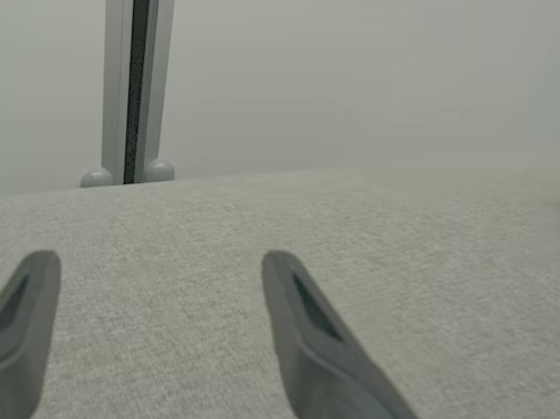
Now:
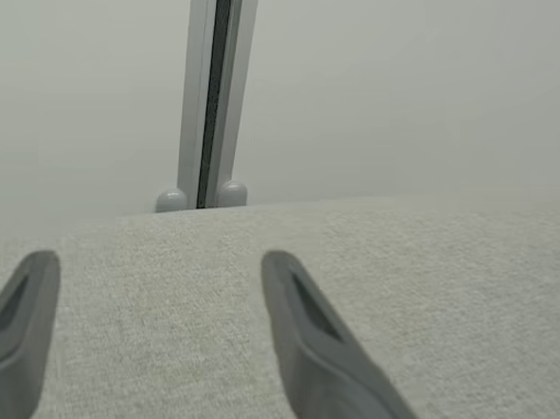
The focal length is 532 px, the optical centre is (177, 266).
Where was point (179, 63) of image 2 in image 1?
[97, 36]
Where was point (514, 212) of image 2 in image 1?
[417, 184]
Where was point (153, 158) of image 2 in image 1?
[74, 136]
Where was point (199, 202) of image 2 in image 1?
[127, 181]
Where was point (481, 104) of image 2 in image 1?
[404, 82]
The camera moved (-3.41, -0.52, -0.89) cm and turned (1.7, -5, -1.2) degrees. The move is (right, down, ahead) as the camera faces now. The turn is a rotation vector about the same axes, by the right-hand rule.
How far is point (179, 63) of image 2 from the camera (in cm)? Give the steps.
Same point in image 1: (97, 36)
Lens distortion: small
Corrected for the turn = (97, 36) rotated by (-1.7, 5, 1.2) degrees = (149, 55)
Disparity in x = 149 - 179 = -30 px
Pixels from centre = 149 - 177 = -28 px
Depth = (focal length × move right - pixels from centre × move ahead) / disparity = (532 × (-3.41) - (-28) × (-0.89)) / (-30) = (-1814.12 - 24.92) / (-30) = -1839.04 / (-30) = 61.3 cm
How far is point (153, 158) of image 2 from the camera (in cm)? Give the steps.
Same point in image 1: (74, 136)
Lens distortion: small
Corrected for the turn = (74, 136) rotated by (-1.7, 5, 1.2) degrees = (125, 153)
Disparity in x = 125 - 153 = -28 px
Pixels from centre = 125 - 177 = -52 px
Depth = (focal length × move right - pixels from centre × move ahead) / disparity = (532 × (-3.41) - (-52) × (-0.89)) / (-28) = (-1814.12 - 46.28) / (-28) = -1860.4 / (-28) = 66.4 cm
